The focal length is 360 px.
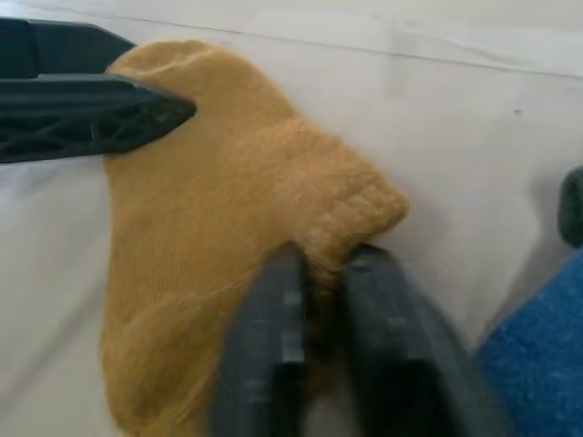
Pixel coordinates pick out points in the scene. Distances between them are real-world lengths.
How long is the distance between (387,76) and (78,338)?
146 millimetres

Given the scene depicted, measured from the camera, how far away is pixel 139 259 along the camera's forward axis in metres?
0.10

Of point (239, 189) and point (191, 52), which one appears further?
point (191, 52)

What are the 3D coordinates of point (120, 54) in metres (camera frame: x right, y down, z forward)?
(-0.077, -0.077, 0.166)

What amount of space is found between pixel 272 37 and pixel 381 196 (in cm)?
12.8

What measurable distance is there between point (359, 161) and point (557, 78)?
95 millimetres

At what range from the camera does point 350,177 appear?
94 millimetres

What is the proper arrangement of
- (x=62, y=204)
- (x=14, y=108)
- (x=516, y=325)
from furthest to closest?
1. (x=62, y=204)
2. (x=14, y=108)
3. (x=516, y=325)

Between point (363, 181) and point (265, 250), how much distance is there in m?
0.03

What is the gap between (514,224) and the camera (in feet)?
0.33

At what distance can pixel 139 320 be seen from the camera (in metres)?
0.09

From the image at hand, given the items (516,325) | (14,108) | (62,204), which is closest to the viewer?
(516,325)

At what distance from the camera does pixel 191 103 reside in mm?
134

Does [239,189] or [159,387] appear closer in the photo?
[159,387]

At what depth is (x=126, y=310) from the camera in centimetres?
9.3

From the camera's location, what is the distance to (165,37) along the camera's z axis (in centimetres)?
19.9

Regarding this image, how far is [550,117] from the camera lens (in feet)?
0.40

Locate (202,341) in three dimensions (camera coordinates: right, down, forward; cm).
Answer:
(-2.0, 2.9, 8.4)

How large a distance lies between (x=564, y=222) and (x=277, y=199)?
0.261 ft

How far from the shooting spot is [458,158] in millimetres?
117

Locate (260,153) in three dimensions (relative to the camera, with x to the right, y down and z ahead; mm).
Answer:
(-9, -21, 115)

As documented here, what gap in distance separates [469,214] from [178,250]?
8.5 cm

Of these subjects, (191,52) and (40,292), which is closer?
(40,292)
